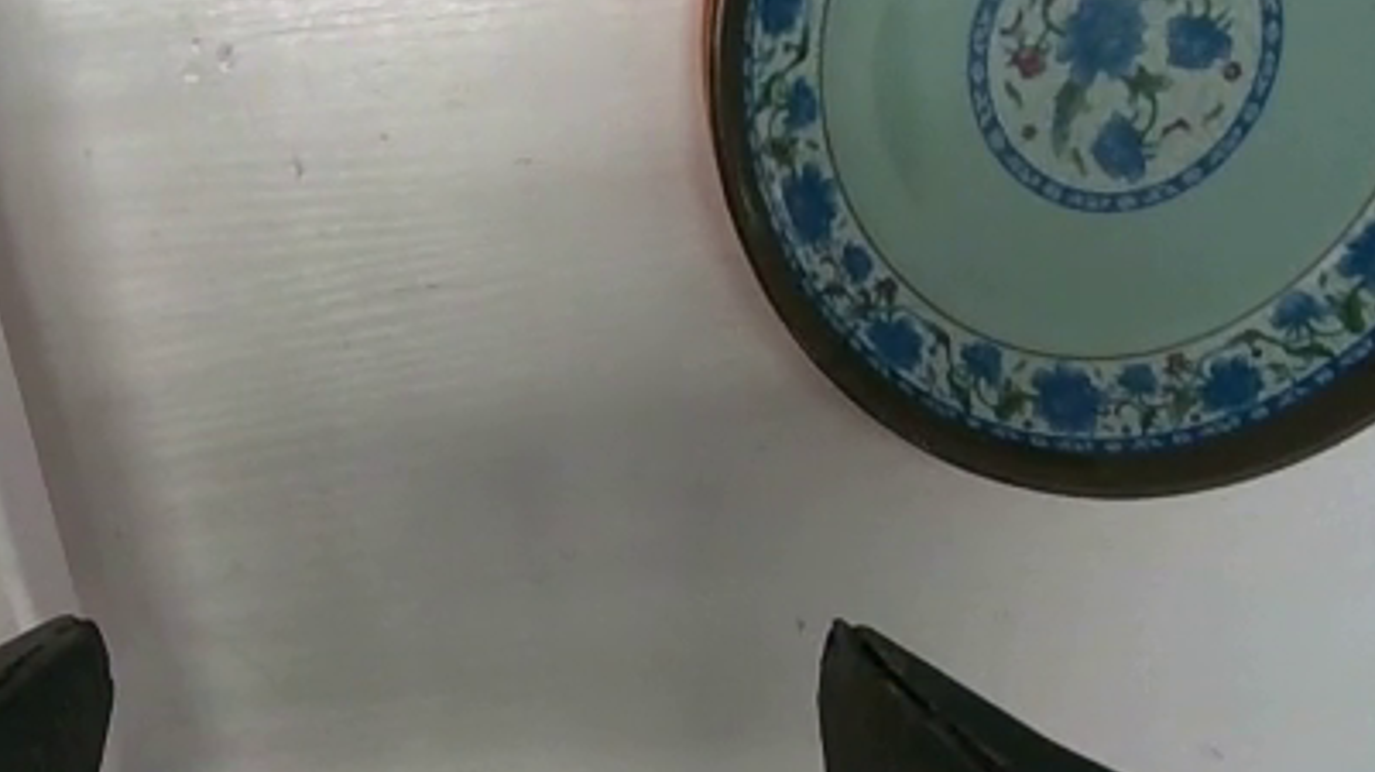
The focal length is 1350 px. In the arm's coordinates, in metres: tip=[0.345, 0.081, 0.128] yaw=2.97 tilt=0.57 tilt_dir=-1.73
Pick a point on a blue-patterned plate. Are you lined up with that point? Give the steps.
Blue-patterned plate: at (1160, 15)
Going straight down, the gripper lands at: (494, 403)
Offset right in the picture ~ 0.114 m
Offset up in the picture ~ 0.072 m
Picture right, in the arm's axes = (cos(yaw), sin(yaw)) = (cos(2.97), sin(2.97)) = (-0.985, 0.171)
Picture up, in the arm's axes = (-sin(yaw), cos(yaw)) = (-0.171, -0.985)
Move = offset right * picture right + offset up * picture up = 0.114 * (-0.985, 0.171) + 0.072 * (-0.171, -0.985) = (-0.125, -0.051) m
Target = tip + move = (0.345, 0.081) + (-0.125, -0.051) = (0.220, 0.030) m
Distance to move = sqrt((-0.125)**2 + (-0.051)**2) = 0.135 m
Lined up (within 0.02 m)? 0.135 >= 0.02, so no
